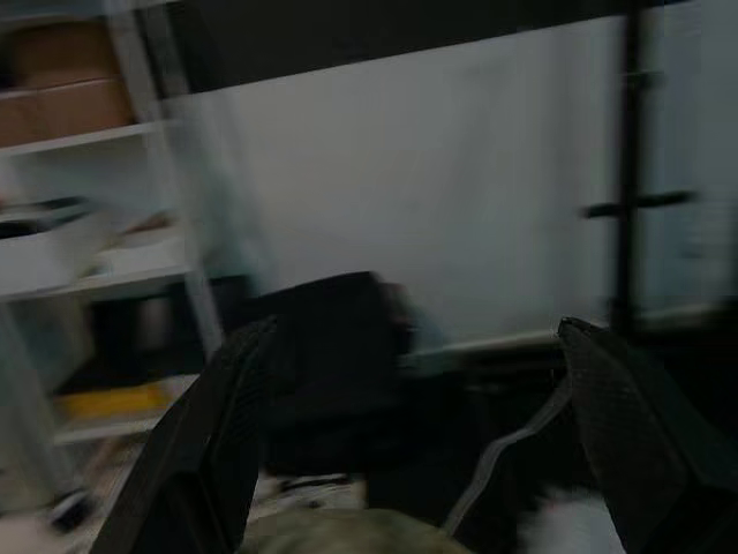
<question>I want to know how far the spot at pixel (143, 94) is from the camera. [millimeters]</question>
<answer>997 millimeters</answer>
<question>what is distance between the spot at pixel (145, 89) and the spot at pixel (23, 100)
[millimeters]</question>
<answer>266 millimeters</answer>
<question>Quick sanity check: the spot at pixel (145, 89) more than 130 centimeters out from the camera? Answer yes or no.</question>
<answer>no</answer>
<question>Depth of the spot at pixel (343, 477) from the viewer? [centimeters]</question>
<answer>110.4 centimeters</answer>
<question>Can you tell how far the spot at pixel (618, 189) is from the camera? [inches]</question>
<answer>41.3 inches</answer>
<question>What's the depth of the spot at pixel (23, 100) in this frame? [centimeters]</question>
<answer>100.2 centimeters</answer>
